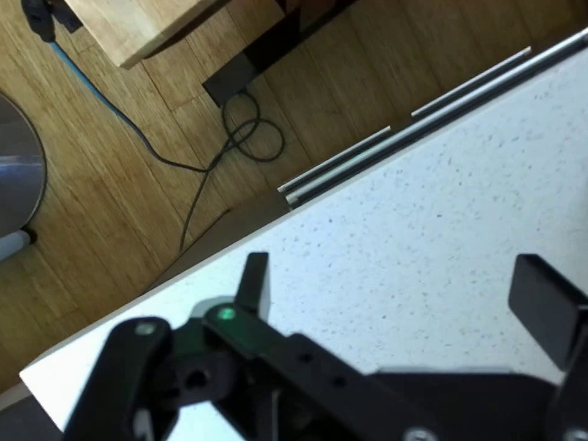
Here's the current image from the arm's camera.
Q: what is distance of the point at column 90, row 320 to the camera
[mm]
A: Roughly 1391 millimetres from the viewpoint.
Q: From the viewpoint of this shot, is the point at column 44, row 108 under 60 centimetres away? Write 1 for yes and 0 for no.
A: 0
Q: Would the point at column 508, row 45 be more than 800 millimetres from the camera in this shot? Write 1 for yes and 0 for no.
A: 1
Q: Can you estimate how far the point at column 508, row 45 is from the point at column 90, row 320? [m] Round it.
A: Approximately 1.45 metres.
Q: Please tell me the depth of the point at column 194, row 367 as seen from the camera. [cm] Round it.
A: It's 11 centimetres away.
